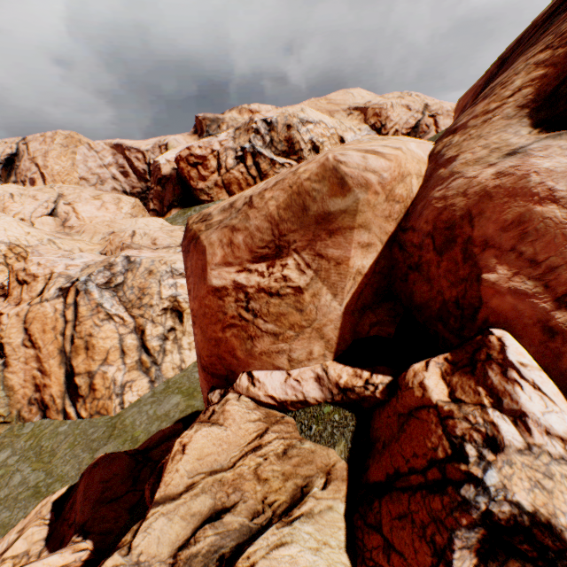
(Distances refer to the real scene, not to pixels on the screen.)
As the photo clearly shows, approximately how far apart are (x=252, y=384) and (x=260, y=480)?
1.06m

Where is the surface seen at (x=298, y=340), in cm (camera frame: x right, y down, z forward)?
(19, 73, 360)

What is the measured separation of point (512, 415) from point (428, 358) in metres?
0.83

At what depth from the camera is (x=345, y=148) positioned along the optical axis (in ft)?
11.8

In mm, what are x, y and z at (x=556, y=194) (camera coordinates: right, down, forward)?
(2207, -719, 2289)

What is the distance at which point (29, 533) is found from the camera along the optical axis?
9.79m

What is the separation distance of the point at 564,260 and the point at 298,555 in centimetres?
314

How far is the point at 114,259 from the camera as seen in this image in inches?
739

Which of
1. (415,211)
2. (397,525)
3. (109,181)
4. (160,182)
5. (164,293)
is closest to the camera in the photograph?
(397,525)

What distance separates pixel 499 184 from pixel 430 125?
3036 inches

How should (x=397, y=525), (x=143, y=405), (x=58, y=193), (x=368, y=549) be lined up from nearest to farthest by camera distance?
1. (x=397, y=525)
2. (x=368, y=549)
3. (x=143, y=405)
4. (x=58, y=193)

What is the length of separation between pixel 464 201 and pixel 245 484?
11.7ft

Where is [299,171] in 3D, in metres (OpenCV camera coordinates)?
(0.20, -1.34, 3.38)

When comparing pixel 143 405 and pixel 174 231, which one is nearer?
pixel 143 405

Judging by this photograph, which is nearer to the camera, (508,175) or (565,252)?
(565,252)

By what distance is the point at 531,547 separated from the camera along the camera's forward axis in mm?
1639

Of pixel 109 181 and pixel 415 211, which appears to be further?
pixel 109 181

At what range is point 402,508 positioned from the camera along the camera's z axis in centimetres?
217

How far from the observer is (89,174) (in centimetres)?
7419

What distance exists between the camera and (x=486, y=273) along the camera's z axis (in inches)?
99.7

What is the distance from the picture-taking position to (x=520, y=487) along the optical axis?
5.75 feet

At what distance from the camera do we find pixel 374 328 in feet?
11.3

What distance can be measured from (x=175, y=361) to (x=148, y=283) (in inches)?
202
